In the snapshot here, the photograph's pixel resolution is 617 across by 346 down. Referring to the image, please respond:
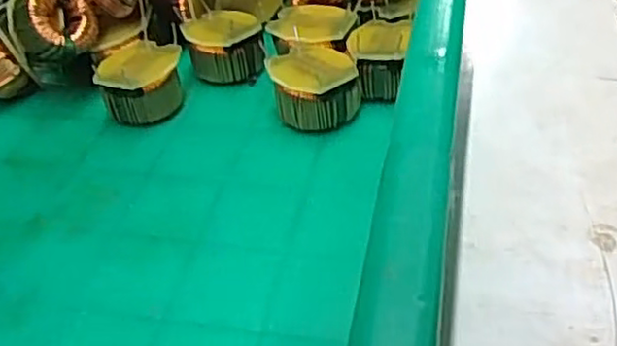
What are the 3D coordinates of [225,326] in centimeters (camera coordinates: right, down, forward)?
(-2.1, 3.8, 17.1)

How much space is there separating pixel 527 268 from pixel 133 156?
0.421 feet

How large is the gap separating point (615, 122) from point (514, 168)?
0.04 meters

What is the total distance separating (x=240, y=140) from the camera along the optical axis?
0.23 metres

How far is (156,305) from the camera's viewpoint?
7.00 inches

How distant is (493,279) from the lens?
179 millimetres

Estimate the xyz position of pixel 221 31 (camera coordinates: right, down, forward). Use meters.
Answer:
(-0.032, -0.052, 0.253)

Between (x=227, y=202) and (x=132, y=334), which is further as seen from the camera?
(x=227, y=202)

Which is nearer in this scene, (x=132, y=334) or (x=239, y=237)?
(x=132, y=334)

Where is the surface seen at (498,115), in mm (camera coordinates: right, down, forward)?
(65, -20, 235)

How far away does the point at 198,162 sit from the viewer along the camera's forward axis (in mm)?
224

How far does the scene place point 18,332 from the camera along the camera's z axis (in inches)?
6.84

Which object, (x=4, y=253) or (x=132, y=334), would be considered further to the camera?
(x=4, y=253)

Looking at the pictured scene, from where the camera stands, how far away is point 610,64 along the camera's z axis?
254mm

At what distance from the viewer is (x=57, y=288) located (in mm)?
185

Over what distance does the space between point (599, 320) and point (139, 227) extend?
126mm

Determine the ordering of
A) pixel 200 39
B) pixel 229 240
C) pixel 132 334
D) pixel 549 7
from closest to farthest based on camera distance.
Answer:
1. pixel 132 334
2. pixel 229 240
3. pixel 200 39
4. pixel 549 7

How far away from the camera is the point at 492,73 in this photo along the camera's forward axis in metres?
0.26

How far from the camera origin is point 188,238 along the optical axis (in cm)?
19.6

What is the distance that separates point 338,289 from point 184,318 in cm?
4.0

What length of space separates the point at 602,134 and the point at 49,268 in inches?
6.86

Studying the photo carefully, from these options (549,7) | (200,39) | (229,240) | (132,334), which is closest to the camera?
(132,334)

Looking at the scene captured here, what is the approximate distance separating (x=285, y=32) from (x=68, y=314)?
12.5 cm
